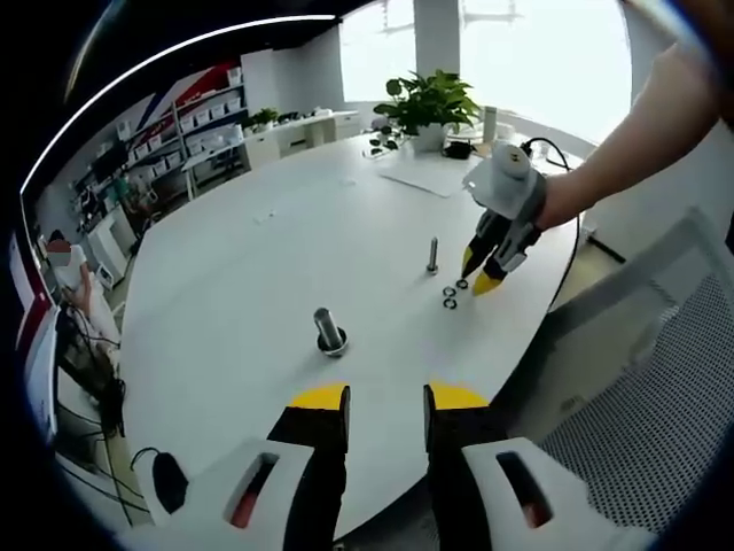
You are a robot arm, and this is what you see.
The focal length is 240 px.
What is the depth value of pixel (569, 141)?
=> 1.585 m.
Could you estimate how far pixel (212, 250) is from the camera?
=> 0.470 m.
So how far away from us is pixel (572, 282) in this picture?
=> 1.272 m.
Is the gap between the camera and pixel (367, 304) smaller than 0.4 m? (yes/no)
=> Yes.
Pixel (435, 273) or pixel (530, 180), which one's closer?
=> Pixel (530, 180).
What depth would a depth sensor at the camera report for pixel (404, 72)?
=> 2.525 m.
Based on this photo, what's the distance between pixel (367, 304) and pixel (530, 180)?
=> 0.256 m.
